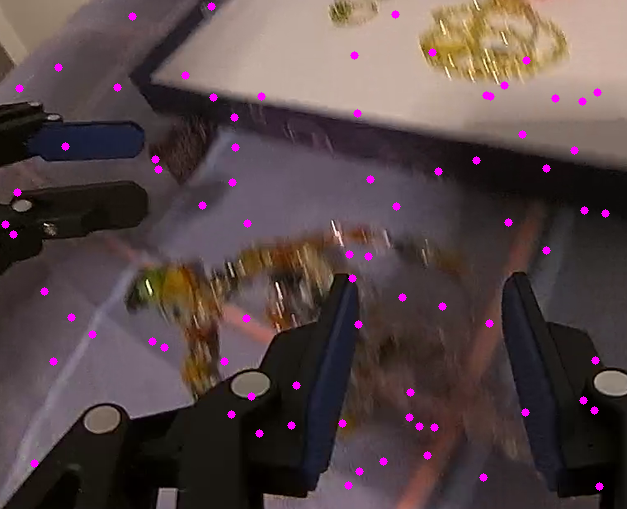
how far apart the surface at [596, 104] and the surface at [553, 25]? 57 millimeters
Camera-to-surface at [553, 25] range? 203 millimeters
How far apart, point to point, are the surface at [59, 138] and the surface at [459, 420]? 213 millimeters
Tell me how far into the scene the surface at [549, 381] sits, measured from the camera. 78 millimeters
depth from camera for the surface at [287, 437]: 78 millimeters
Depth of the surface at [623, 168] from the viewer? 127 millimeters
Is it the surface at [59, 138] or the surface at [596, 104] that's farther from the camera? the surface at [59, 138]
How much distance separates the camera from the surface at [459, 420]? 143 millimeters
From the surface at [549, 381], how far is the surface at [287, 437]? 44 millimeters
